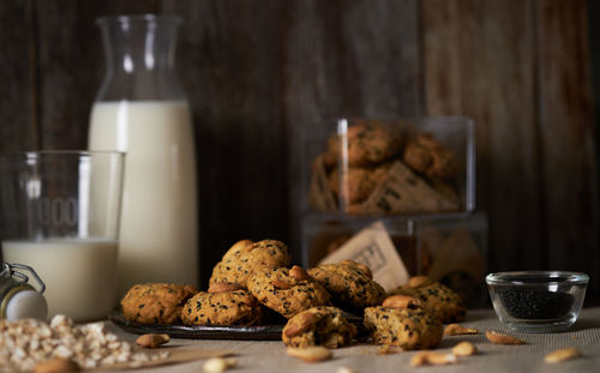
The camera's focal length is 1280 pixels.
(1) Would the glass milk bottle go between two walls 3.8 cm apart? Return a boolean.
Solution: False
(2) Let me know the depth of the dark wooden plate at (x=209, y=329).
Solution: 91.6 cm.
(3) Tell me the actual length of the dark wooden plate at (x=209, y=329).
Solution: 18.1 cm.
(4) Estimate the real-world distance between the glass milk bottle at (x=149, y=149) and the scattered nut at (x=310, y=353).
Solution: 36.6 cm.
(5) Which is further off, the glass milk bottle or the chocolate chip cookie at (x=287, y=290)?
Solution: The glass milk bottle.
